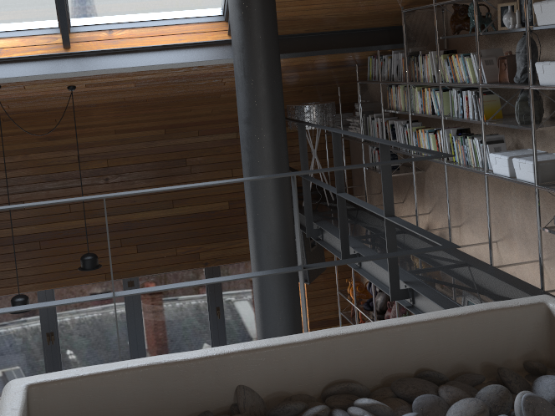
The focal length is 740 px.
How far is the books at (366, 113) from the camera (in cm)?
719.7
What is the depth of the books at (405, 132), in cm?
638.4
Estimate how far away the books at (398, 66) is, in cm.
637.9
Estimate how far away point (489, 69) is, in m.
4.847
